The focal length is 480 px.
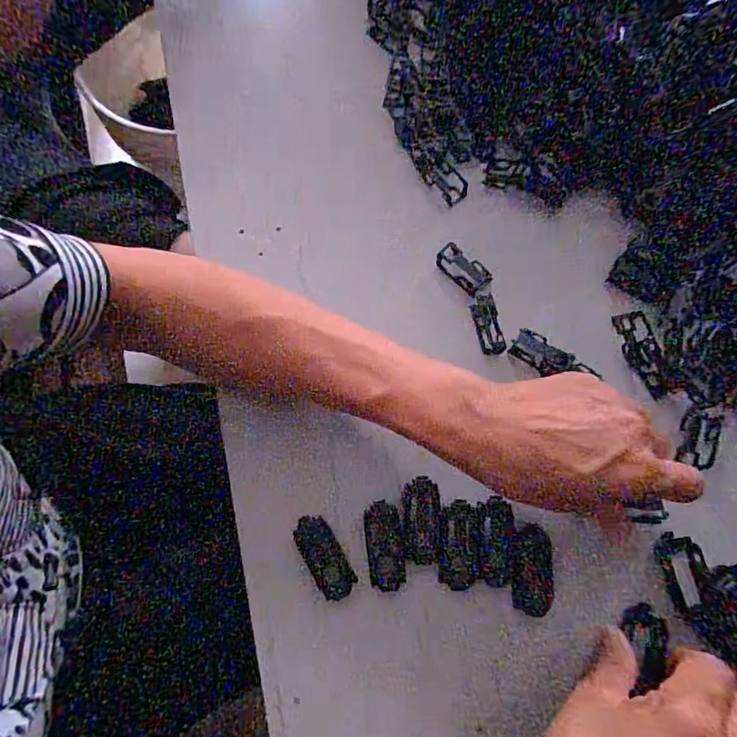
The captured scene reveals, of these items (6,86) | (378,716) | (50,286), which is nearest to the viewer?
(50,286)

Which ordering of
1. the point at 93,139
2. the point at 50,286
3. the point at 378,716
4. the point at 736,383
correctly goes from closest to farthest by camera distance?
the point at 50,286 → the point at 378,716 → the point at 736,383 → the point at 93,139

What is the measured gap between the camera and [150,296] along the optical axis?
0.834 ft

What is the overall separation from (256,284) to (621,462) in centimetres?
21.4

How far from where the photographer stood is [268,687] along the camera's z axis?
0.283 meters

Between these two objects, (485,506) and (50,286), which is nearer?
(50,286)

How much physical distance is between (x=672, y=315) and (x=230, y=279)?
0.975ft

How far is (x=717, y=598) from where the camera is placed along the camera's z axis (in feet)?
0.936

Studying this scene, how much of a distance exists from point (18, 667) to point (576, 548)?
0.306 m

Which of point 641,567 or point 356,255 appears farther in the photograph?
point 356,255

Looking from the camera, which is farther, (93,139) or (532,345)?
(93,139)

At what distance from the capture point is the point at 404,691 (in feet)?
0.923

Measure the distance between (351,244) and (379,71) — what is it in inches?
10.66

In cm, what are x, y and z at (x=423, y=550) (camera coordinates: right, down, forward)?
(3.4, 11.3, 29.5)

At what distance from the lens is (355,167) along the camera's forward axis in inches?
26.67

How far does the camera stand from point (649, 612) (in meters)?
0.286

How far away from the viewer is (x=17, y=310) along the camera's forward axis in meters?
0.218

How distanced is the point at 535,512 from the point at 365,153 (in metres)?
0.538

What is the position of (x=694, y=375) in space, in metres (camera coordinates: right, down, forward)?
(0.220, 0.005, 0.322)

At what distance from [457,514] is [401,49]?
0.390 metres

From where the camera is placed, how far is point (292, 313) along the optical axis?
267mm

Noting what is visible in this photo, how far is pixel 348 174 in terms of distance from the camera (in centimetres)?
69.0

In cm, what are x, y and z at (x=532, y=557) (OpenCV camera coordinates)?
(10.0, 11.5, 29.2)
